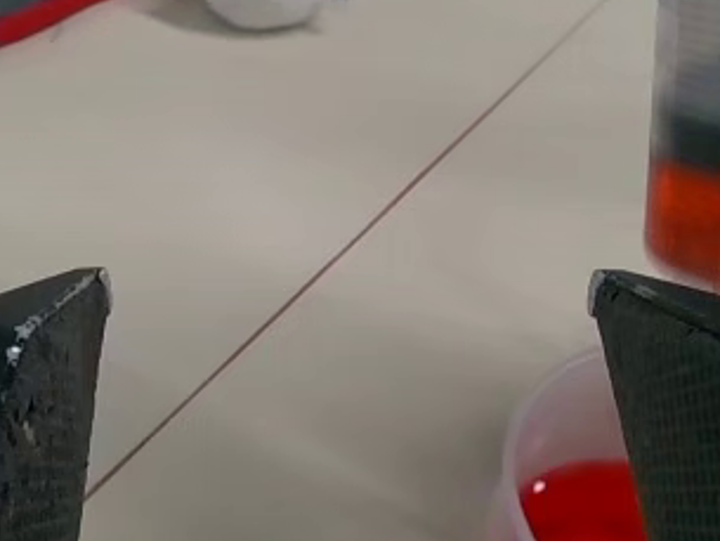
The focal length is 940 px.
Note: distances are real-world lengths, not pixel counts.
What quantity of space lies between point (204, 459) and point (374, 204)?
0.541 feet

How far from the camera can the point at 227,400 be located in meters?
0.34

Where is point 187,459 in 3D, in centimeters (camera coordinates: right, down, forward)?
(-6.0, 6.5, 32.0)

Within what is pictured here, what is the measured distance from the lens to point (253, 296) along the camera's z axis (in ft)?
1.26

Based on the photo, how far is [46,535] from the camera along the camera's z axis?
0.248ft

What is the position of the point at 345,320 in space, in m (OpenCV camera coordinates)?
(-0.006, 0.020, 0.380)

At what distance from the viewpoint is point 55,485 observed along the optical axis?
0.08 meters

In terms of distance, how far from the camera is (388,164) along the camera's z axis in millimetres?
464

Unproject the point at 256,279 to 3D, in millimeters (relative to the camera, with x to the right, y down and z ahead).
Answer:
(-44, 4, 393)

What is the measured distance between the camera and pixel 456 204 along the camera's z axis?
44.6 cm

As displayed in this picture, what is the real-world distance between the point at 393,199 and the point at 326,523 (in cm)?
18.1

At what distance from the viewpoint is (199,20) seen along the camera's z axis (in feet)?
1.83

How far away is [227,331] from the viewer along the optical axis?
369 mm

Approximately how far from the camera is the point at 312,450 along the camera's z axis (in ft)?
1.08

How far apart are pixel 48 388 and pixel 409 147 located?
16.04 inches

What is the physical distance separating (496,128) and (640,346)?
0.41 meters

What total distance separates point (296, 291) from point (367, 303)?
30 millimetres
